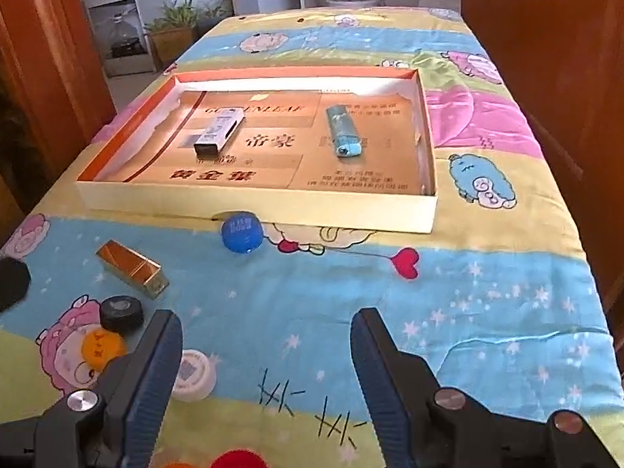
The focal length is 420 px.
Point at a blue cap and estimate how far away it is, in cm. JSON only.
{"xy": [241, 231], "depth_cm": 29.8}
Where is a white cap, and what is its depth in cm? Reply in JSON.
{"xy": [196, 378], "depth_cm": 21.6}
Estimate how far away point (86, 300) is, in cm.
28.4
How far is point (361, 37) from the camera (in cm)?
61.6
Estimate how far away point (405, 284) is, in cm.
25.8
